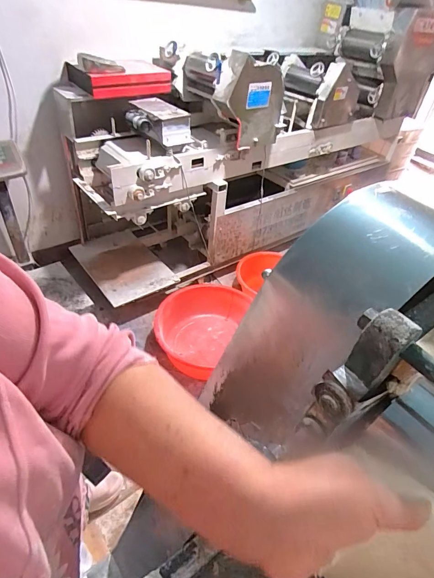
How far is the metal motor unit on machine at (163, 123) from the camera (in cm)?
149.7
